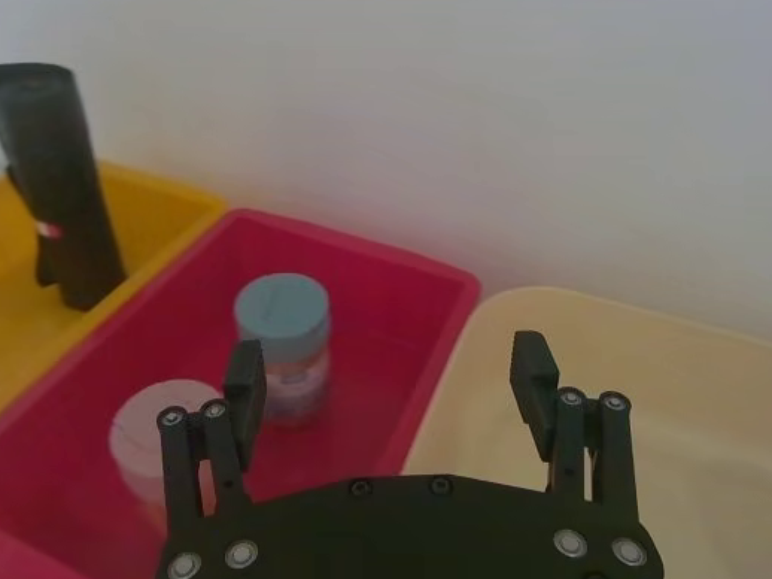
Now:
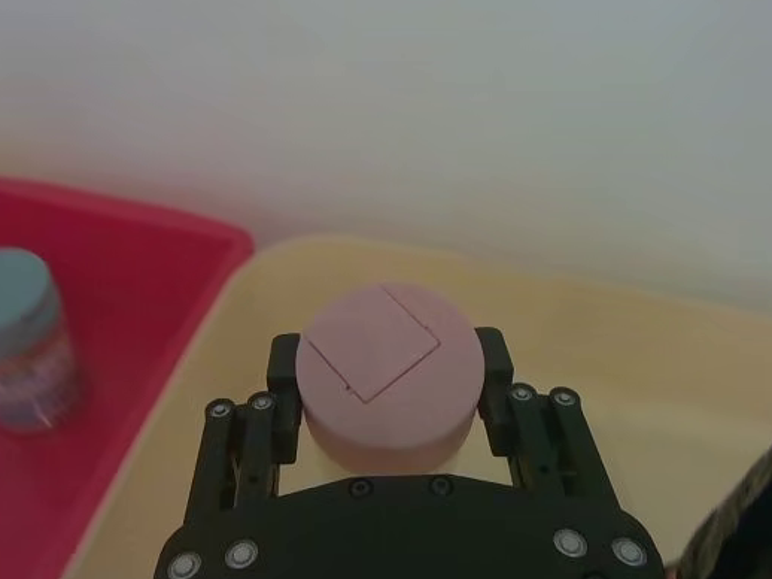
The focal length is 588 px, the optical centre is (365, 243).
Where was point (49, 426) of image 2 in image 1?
[304, 422]
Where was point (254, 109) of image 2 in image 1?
[489, 172]
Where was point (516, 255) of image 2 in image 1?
[722, 320]
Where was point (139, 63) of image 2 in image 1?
[395, 128]
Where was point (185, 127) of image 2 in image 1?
[423, 182]
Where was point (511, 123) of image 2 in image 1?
[737, 199]
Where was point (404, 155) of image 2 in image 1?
[624, 221]
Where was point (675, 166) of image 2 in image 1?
out of view
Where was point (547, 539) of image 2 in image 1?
on the gripper
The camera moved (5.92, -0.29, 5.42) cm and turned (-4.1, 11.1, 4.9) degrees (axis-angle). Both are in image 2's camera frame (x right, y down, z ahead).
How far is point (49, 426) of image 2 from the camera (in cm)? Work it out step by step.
Same point in image 1: (304, 422)
Lens distortion: small
With the camera's turn undone = (304, 422) rotated by (4.1, -11.1, -4.9) degrees = (202, 392)
Shift in x = 202 - 49 = 153 px
Pixels from centre = 202 - 365 = -163 px
Depth = (focal length * move right - pixels from centre * move ahead) / shift = (588 * 5.92 - (-163) * 5.42) / 153 = (3480.96 - (-883.46)) / 153 = 4364.42 / 153 = 28.5 cm
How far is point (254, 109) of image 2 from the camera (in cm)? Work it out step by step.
Same point in image 1: (489, 172)
Lens distortion: small
With the camera's turn undone = (489, 172) rotated by (4.1, -11.1, -4.9) degrees = (366, 125)
Shift in x = 366 - 254 = 112 px
Pixels from centre = 366 - 365 = 1 px
Depth = (focal length * move right - pixels from centre * move ahead) / shift = (588 * 5.92 - 1 * 5.42) / 112 = (3480.96 - 5.42) / 112 = 3475.54 / 112 = 31.0 cm
